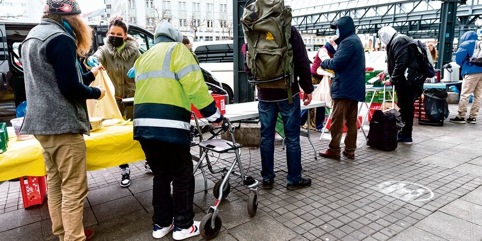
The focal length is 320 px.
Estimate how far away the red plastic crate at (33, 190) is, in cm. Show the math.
Edges: (27, 176), (27, 208)
Physical size ≈ 34.1 cm
Apparent size = 208 - 176 = 32 px
Distance from the camera = focal length × physical size / apparent size = 320 × 34.1 / 32 = 341.0 cm
